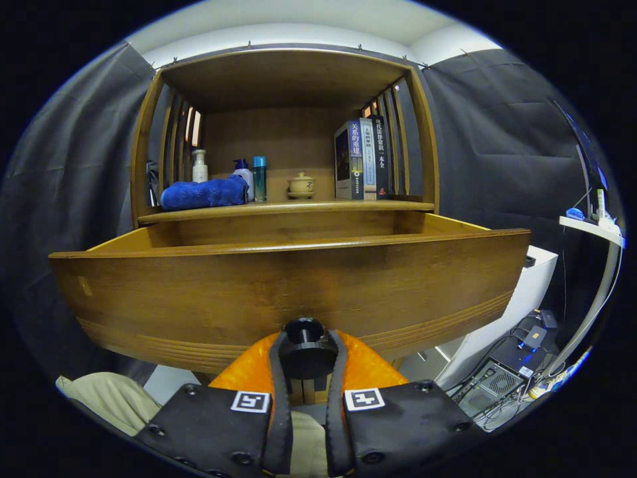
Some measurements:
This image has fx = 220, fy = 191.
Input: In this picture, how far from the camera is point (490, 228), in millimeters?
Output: 928 mm
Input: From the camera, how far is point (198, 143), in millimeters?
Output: 543 mm
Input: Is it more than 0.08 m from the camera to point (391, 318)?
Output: Yes
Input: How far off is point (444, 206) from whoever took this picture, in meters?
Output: 1.126 m
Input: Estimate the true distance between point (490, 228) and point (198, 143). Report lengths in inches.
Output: 55.5 in
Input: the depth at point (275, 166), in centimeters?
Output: 64.5 cm
